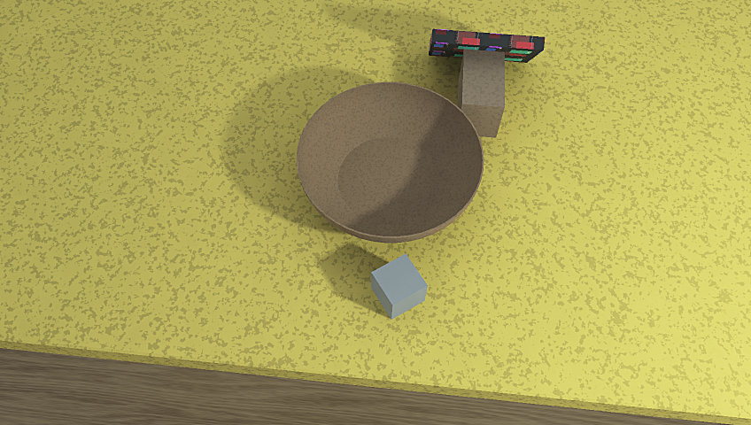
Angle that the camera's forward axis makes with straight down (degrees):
29 deg
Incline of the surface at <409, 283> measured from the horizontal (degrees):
0 deg
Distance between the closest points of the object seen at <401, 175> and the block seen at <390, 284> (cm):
1.1 centimetres
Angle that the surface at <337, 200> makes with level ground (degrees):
29 deg
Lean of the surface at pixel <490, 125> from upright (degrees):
0 deg
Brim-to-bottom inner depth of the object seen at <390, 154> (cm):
4.4 centimetres
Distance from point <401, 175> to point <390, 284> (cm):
13.4 centimetres
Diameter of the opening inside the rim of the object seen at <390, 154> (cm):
17.4 centimetres
